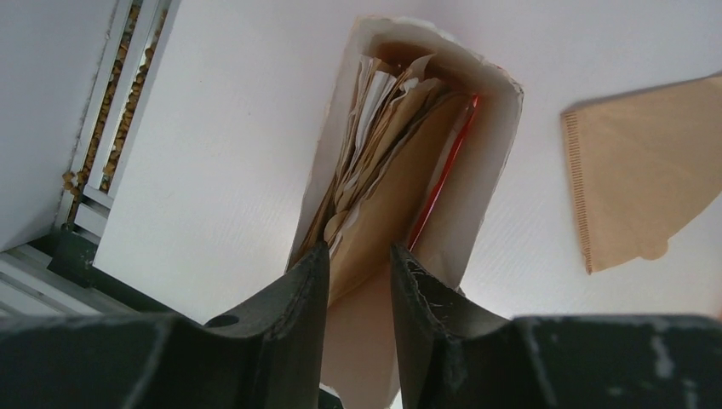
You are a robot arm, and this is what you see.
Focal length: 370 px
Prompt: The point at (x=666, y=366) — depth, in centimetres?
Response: Around 3.1 centimetres.

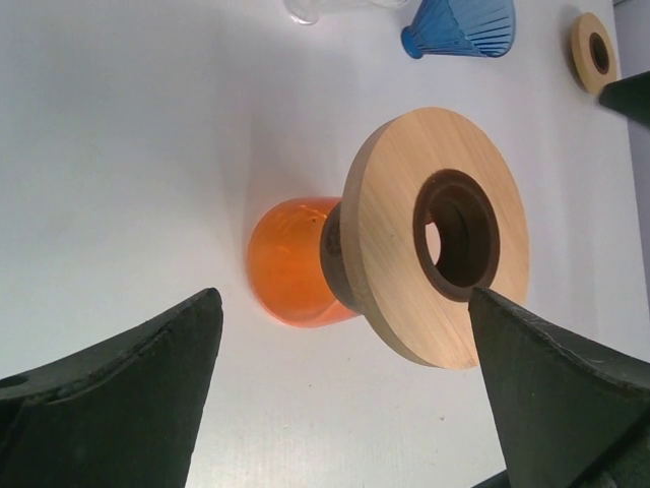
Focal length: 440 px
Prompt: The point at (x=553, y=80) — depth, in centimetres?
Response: Around 56.3 centimetres.

